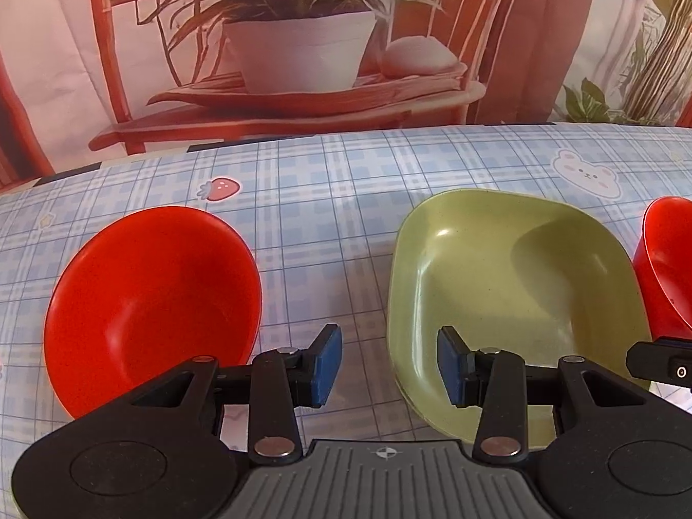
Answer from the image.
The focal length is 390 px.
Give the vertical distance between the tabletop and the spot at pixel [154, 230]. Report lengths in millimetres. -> Approx. 46mm.
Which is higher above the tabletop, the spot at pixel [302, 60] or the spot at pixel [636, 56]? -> The spot at pixel [636, 56].
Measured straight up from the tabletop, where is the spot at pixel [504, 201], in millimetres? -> Approx. 28mm.
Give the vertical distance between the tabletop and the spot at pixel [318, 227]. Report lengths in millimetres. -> Approx. 0mm.
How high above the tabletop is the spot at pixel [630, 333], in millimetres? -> Approx. 21mm.
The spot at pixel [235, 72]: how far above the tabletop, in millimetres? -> Approx. 16mm.
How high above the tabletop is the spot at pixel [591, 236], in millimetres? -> Approx. 26mm.
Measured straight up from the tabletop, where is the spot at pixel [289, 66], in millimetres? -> Approx. 17mm.
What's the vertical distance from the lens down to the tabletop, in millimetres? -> Approx. 187mm.
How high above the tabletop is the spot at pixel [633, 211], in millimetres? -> Approx. 0mm.
